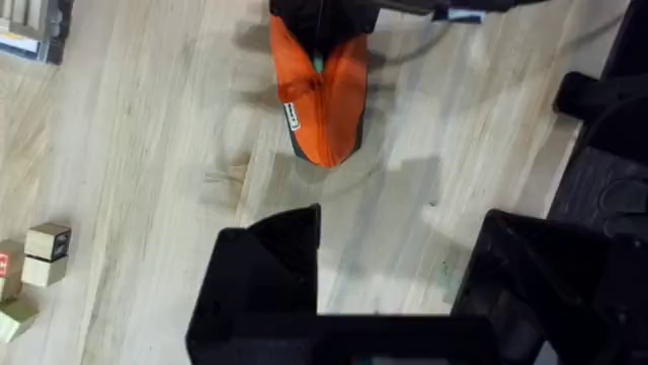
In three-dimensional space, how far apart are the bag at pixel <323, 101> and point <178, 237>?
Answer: I'd say 24.7 centimeters.
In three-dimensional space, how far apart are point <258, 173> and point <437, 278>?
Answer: I'd say 25.1 centimeters.
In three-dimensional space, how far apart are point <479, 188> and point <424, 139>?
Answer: I'd say 8.8 centimeters.
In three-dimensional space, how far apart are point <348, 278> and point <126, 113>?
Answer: I'd say 32.4 centimeters.
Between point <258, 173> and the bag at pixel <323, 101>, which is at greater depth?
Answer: Point <258, 173> sits farther back.
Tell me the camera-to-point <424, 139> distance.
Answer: 42.7 centimeters from the camera.
